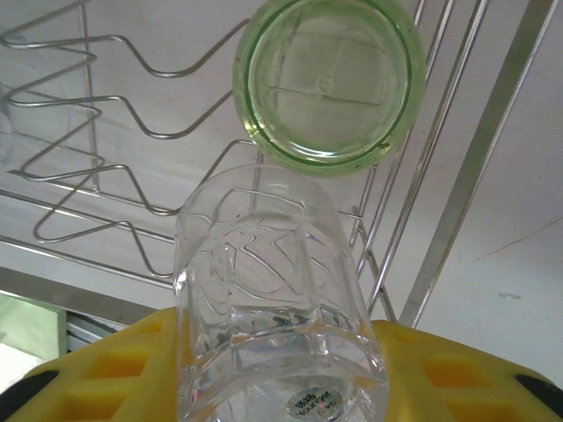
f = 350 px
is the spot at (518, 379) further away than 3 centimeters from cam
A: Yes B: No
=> A
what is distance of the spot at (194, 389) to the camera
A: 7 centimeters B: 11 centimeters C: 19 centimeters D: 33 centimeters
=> A
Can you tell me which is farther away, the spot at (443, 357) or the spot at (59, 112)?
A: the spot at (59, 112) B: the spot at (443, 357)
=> A
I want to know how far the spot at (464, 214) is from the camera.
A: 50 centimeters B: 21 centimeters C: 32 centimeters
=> B
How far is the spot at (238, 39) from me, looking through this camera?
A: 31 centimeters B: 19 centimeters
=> B
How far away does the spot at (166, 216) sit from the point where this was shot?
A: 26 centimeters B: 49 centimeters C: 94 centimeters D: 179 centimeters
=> A
